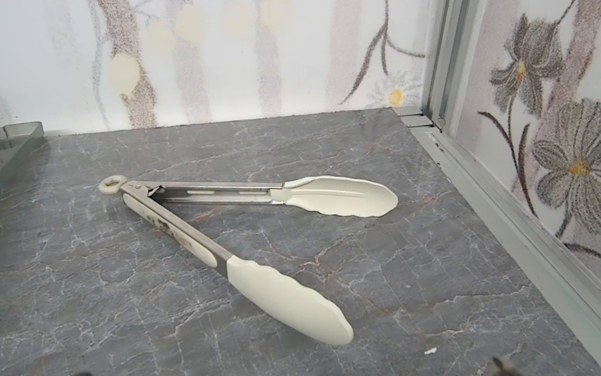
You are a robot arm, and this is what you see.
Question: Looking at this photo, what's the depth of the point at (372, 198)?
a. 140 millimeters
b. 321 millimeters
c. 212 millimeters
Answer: b. 321 millimeters

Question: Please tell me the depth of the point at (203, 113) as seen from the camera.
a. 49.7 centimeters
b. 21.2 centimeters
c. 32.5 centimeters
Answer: a. 49.7 centimeters

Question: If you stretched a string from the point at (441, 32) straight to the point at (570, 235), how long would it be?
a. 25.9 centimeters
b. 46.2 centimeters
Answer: a. 25.9 centimeters

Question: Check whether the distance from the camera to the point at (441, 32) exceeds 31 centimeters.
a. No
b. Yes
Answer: b. Yes

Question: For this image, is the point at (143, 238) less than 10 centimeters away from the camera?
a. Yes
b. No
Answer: b. No

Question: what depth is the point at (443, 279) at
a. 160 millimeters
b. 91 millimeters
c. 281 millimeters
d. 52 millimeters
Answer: c. 281 millimeters

